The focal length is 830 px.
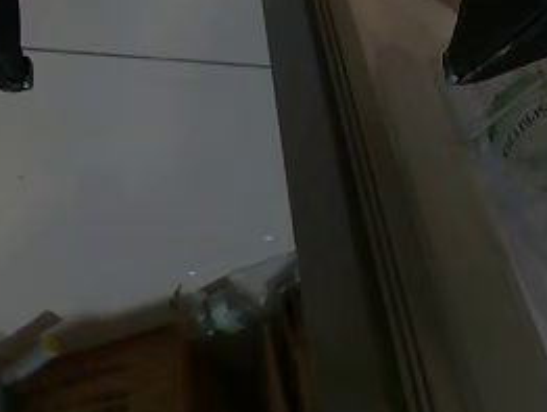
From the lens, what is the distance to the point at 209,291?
4.023 feet

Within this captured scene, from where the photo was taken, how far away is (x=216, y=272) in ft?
3.98

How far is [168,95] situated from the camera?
994 millimetres

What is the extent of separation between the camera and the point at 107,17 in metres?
0.92

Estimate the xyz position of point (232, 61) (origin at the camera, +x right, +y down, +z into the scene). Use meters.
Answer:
(-0.049, -0.170, 0.970)

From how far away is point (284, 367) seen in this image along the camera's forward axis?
1.14 m

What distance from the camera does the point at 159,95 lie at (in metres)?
0.99

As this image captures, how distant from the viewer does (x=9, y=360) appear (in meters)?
1.26

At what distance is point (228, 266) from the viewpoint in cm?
120.6

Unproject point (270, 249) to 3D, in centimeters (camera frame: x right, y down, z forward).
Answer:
(-0.7, 6.1, 118.9)

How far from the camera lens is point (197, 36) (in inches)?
37.17

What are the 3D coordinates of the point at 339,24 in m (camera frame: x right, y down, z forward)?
(0.047, -0.133, 0.608)
